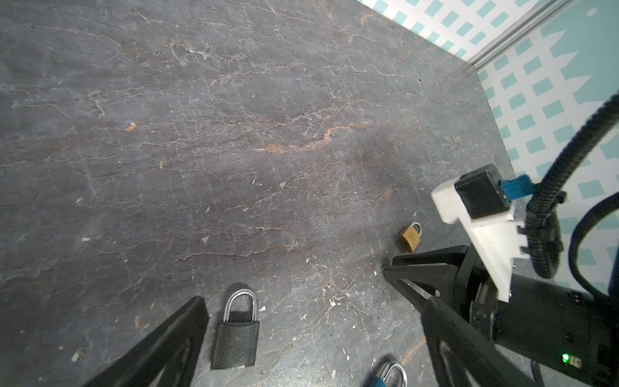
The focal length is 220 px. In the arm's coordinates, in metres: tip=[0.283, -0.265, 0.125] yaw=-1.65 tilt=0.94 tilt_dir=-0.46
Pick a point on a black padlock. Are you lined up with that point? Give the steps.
Black padlock: at (236, 338)
Spot straight below the gripper: (253, 296)
Offset right in the picture ≈ -0.012 m
Offset up in the picture ≈ -0.027 m
Picture right, in the arm's axes = (cos(yaw), sin(yaw)) = (cos(-1.65), sin(-1.65)) = (-0.079, -0.997)
Picture up, in the arm's axes = (-sin(yaw), cos(yaw)) = (0.997, -0.079)
Move = offset right × picture right + offset up × picture up = -0.012 × (-0.079, -0.997) + (-0.027) × (0.997, -0.079) = (-0.026, 0.014) m
Goal = tip + move = (0.283, -0.265) + (-0.026, 0.014) = (0.257, -0.251) m
Distance to move = √((-0.026)² + 0.014²) = 0.030 m
Lined up (within 0.02 m)? 0.030 ≥ 0.02, so no
